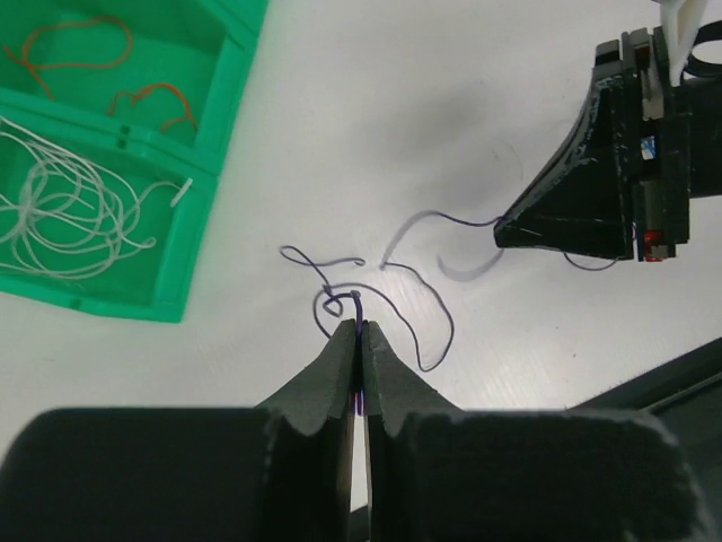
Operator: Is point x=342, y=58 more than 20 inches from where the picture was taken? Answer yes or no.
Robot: no
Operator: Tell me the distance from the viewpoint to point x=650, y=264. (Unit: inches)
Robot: Close to 15.7 inches.
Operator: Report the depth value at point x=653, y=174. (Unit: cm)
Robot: About 20.3 centimetres.
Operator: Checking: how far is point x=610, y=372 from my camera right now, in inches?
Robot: Estimated at 15.4 inches.
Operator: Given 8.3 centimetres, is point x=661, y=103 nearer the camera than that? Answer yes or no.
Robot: no
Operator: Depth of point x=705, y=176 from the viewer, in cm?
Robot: Close to 19.5 centimetres.
